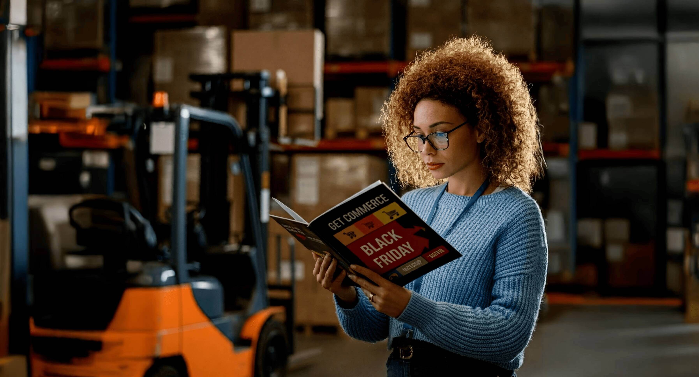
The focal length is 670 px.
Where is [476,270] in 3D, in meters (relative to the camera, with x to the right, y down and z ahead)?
(0.28, 0.18, 1.49)

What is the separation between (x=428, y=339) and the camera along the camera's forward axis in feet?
4.93

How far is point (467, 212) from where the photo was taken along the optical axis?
1.56 m

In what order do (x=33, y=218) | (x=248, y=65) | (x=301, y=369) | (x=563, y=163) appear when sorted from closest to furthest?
(x=33, y=218), (x=301, y=369), (x=248, y=65), (x=563, y=163)

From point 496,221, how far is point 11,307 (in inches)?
79.1

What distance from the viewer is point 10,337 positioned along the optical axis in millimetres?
2598

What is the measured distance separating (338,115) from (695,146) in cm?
396

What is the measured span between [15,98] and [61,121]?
3343 mm

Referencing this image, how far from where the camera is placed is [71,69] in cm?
730

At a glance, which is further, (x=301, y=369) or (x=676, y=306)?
(x=676, y=306)

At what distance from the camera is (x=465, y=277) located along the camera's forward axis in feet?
4.93

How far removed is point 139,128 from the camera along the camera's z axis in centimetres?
359

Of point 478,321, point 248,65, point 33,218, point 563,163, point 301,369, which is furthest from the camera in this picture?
point 563,163

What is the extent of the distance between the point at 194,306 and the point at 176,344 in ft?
0.74

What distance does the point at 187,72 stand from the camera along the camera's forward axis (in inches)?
254

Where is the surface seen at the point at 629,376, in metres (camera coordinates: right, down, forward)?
(2.04, 1.37, 4.91)

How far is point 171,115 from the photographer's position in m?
3.40

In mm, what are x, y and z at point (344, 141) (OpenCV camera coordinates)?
(-54, -469, 6656)

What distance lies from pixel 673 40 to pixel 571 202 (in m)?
2.56

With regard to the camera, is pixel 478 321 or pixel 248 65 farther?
pixel 248 65

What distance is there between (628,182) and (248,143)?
5.58 meters

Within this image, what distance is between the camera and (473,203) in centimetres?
157

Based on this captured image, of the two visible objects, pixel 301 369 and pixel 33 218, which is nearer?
pixel 33 218
